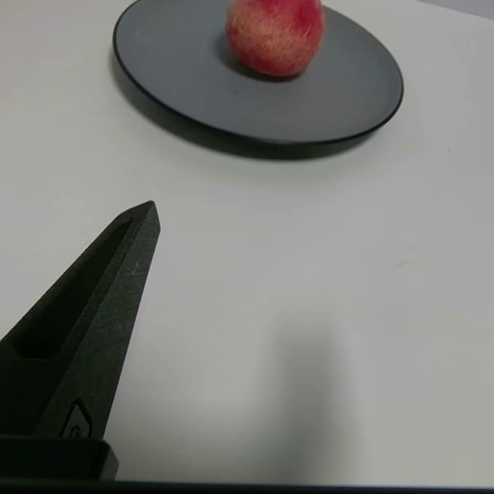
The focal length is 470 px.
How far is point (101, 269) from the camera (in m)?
0.100
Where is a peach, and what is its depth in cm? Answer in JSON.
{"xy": [277, 10], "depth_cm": 32.8}
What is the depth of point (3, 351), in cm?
7.8
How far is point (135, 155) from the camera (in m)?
0.300
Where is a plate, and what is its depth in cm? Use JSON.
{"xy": [325, 105], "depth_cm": 36.2}
